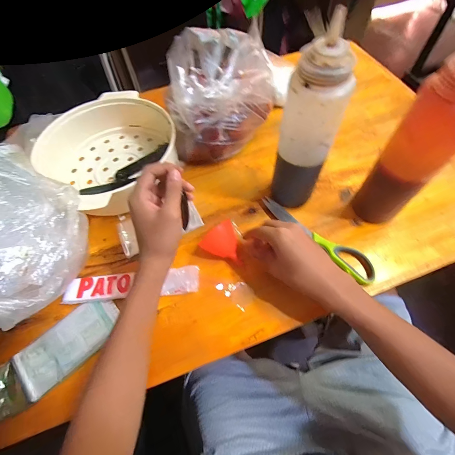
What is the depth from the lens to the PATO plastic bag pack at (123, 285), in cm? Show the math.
Edge pixels: (63, 294), (199, 278)
Real size across the view ≈ 19.6 cm
Apparent size = √((199 − 63)² + (294 − 278)²) = 137 px
Focal length ≈ 270 px
Depth = focal length × real size / apparent size = 270 × 19.6 / 137 = 38.6 cm
